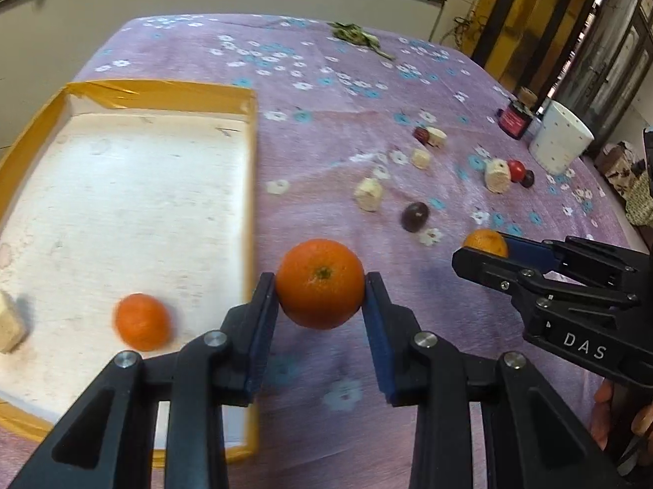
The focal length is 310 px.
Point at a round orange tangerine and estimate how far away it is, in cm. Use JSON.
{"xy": [321, 283], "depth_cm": 10.2}
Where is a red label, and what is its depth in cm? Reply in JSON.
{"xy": [516, 118], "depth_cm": 43.8}
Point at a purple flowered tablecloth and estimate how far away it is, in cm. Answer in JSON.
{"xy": [324, 83], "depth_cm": 41.3}
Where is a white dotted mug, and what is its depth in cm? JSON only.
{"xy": [560, 143], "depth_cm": 37.5}
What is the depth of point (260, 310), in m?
0.091
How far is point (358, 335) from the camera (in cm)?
19.0
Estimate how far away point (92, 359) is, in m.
0.130
